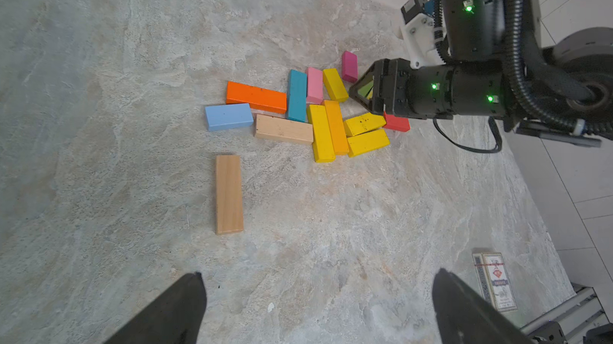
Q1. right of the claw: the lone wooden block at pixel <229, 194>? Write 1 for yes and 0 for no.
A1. 0

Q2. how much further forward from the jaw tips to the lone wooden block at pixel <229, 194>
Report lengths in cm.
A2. Something like 18 cm.

